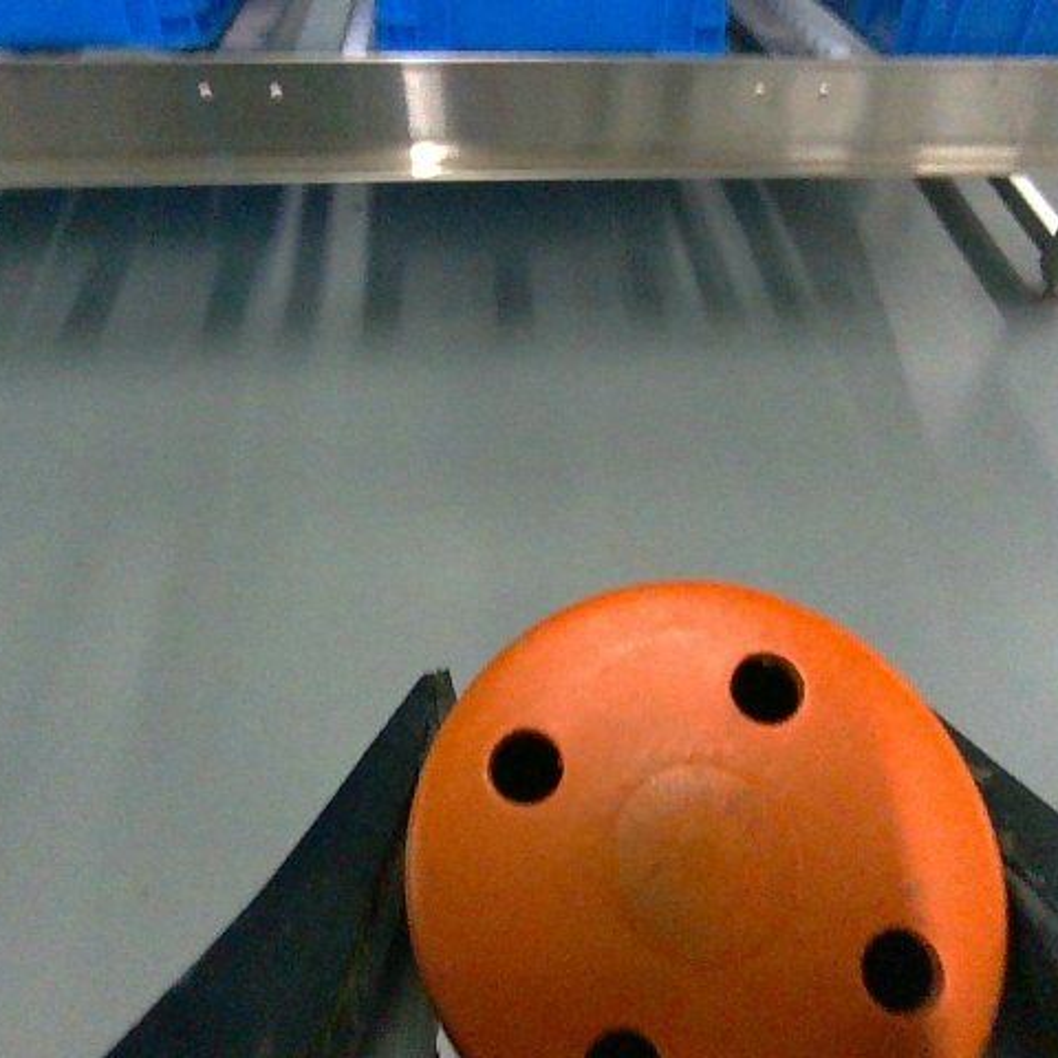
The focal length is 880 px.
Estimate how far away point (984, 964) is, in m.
0.064
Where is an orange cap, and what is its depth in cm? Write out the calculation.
Position in the image: (702, 836)
Edge pixels: (413, 821), (988, 821)
Apparent size = 988 - 413 = 575 px
Physical size ≈ 4.5 cm
Distance = focal length · physical size / apparent size = 880 · 4.5 / 575 = 6.9 cm
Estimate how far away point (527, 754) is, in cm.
7.2
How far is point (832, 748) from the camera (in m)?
0.069
